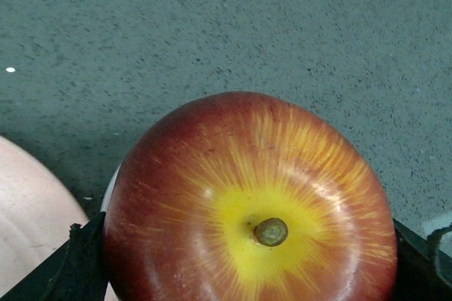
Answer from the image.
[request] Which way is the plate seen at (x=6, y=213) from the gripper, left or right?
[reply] left
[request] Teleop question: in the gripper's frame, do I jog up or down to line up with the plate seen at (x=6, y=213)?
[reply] down
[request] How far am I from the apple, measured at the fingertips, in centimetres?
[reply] 2.8 cm
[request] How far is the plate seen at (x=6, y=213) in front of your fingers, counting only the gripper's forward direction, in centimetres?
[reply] 5.5 cm
